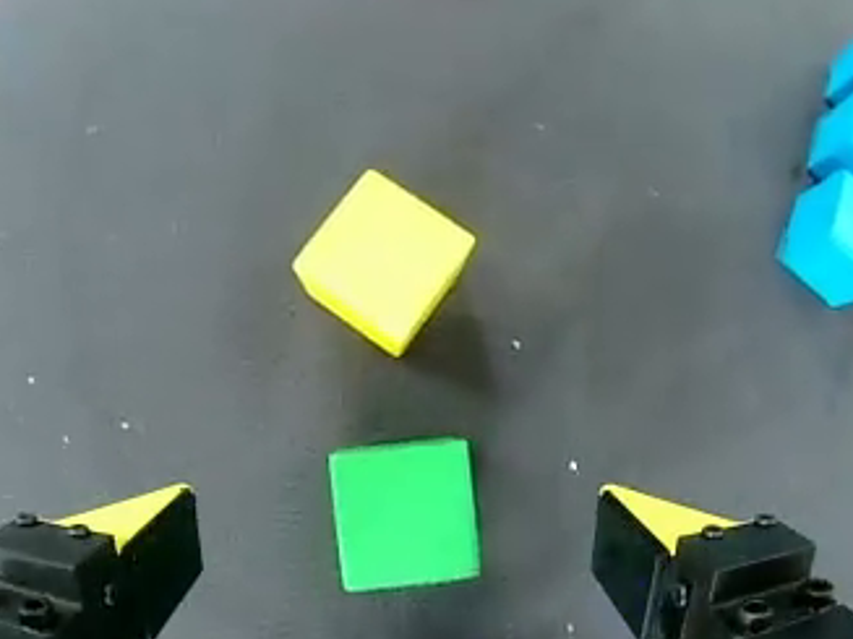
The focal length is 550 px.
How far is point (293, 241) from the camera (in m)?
0.15
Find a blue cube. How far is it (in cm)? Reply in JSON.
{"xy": [836, 249], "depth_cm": 13.2}
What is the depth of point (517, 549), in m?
0.14
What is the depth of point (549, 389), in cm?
14.5
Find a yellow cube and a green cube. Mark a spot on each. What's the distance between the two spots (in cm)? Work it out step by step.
Yellow cube: at (384, 256), depth ≈ 12.0 cm
Green cube: at (408, 530), depth ≈ 10.8 cm
Difference in the image plane ≈ 5.8 cm
Depth difference = 12.0 − 10.8 = 1.2 cm
Straight-line distance = √(difference in the image plane² + depth difference²) = √(5.8² + 1.2²) = 5.9 cm
